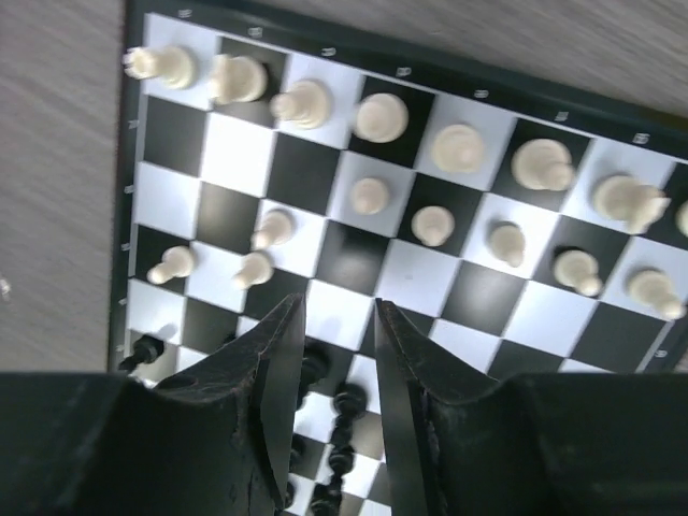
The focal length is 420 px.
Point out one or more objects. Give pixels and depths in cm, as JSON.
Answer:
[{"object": "small black-and-white checked chessboard", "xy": [231, 151], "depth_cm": 18.9}]

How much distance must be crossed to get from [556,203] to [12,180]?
0.282 meters

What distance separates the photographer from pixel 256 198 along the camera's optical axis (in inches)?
7.67

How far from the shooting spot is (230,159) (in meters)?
0.191

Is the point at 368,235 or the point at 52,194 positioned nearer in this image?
the point at 368,235

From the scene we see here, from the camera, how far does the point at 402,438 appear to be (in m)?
0.079

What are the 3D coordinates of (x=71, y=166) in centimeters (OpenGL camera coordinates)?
(-14.8, 4.9, -22.5)

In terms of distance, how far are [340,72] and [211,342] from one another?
0.151 metres

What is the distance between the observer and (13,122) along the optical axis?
22.2cm

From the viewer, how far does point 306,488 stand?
25.2 centimetres

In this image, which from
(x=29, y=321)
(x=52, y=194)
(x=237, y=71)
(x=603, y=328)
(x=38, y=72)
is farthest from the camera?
(x=29, y=321)

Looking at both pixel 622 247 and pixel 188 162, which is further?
pixel 188 162

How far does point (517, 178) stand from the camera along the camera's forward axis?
0.171 m

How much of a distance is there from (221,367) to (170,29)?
0.518 feet

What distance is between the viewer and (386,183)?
0.182 meters

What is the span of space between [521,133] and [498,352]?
100 millimetres

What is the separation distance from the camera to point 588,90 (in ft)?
0.561

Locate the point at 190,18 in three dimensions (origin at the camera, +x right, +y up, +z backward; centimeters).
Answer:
(-6.4, 9.9, -17.3)
